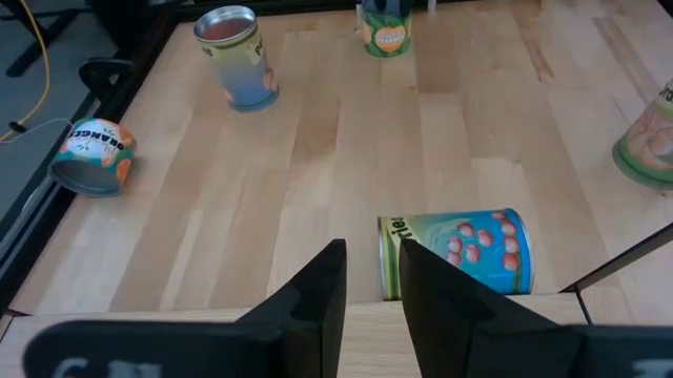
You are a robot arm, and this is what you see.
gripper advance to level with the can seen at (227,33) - 12.4 in.
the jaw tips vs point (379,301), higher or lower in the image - Higher.
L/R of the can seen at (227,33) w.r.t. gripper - Left.
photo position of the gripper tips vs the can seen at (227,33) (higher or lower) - Lower.
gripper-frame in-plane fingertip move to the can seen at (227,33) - 5.3 in left; 3.7 in up.
